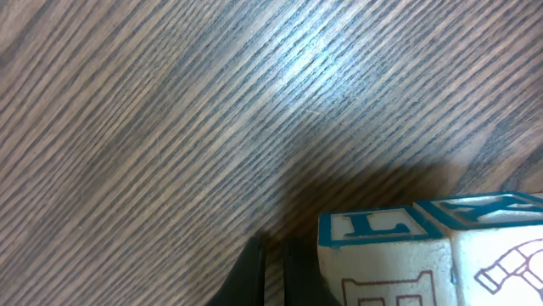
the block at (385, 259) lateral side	right
